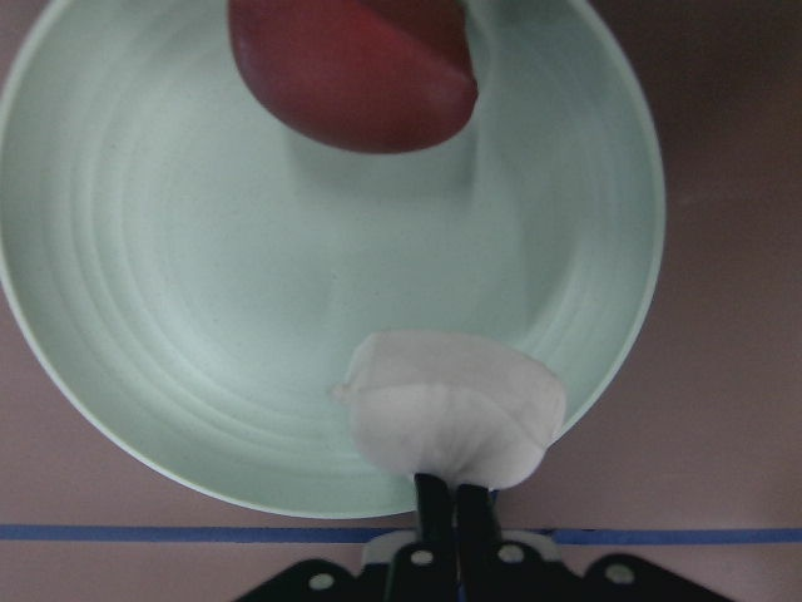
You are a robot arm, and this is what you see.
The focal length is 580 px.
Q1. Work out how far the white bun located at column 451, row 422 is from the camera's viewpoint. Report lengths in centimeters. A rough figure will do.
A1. about 15 centimeters

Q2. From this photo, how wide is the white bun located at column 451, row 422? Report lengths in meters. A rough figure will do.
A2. about 0.04 meters

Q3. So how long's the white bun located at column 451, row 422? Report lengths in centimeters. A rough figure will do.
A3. about 7 centimeters

